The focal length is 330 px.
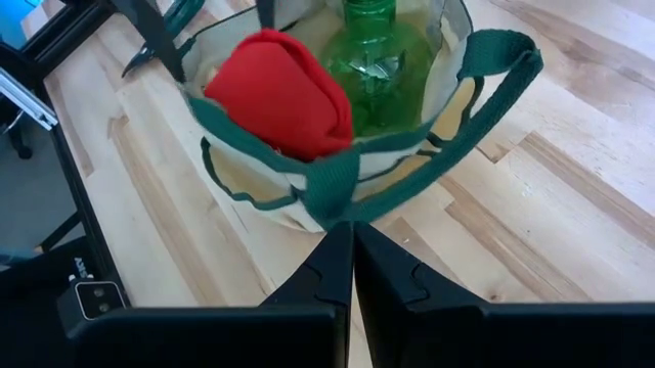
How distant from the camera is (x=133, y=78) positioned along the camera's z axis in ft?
1.51

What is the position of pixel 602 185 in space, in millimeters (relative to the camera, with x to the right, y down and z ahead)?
(211, 2, 252)

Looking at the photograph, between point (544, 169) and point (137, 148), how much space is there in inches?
17.43

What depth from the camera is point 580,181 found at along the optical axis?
0.844ft

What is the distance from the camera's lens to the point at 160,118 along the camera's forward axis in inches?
16.58

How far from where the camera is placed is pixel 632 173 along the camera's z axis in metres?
0.25

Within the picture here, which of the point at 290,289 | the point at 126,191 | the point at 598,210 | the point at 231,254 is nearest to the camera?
the point at 290,289

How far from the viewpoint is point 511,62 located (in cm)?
16.1

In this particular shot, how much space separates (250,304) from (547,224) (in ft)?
0.86

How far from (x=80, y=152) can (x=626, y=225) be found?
1.962 feet

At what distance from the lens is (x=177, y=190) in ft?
1.24

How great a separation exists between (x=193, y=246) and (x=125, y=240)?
0.319 ft

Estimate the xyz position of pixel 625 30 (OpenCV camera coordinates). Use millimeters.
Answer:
(253, -129, 280)

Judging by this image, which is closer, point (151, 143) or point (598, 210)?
point (598, 210)

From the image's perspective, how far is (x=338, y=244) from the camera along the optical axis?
0.283 ft

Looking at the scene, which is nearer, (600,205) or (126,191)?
(600,205)

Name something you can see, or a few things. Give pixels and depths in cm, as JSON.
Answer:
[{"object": "green plastic spray bottle", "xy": [370, 46], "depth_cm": 22.7}]

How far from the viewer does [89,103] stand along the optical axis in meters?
0.47
